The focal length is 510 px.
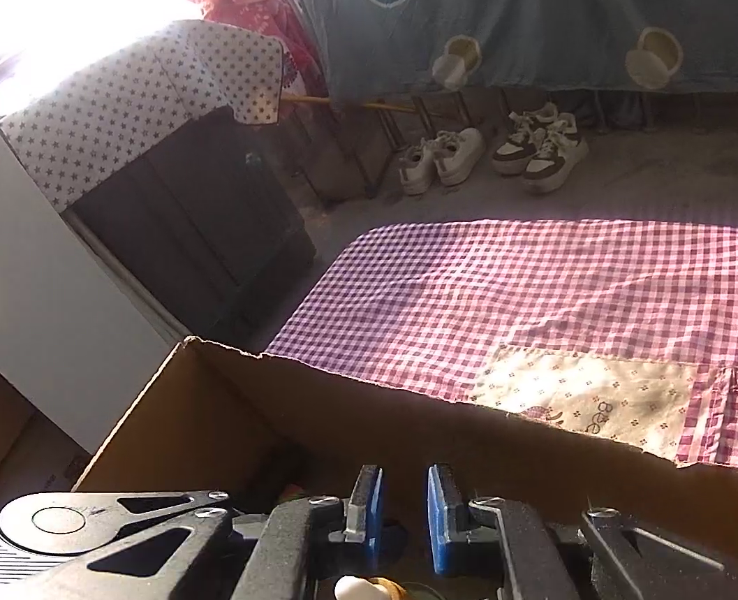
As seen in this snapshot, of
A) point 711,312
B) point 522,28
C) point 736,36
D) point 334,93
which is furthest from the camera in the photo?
point 334,93

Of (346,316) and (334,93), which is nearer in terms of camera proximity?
(346,316)

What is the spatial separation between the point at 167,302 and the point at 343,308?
785 millimetres

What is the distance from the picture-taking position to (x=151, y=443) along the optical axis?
0.246 meters

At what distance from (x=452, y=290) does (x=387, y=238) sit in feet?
0.358

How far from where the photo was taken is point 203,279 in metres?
1.127

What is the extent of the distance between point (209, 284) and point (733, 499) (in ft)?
3.728

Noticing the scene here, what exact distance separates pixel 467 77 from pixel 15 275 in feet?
3.888

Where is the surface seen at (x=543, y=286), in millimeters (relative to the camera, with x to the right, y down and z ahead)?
(111, -10, 322)

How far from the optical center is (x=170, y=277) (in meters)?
1.064

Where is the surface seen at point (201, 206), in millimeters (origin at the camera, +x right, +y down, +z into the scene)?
(-366, -208, 1094)

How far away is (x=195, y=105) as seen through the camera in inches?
39.00

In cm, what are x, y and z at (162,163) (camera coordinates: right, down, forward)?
(-42.8, -28.7, 100.0)

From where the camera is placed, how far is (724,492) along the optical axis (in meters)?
0.095

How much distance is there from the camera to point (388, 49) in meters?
1.383

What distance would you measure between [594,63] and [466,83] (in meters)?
0.369

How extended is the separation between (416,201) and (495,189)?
0.744 ft

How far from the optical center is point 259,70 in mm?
1115

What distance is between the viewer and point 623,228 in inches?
12.65

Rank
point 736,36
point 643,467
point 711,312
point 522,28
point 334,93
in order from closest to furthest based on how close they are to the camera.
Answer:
point 643,467, point 711,312, point 736,36, point 522,28, point 334,93

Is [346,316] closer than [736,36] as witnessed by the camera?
Yes

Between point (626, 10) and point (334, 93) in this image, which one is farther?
point (334, 93)

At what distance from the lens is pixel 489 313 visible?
1.072 feet
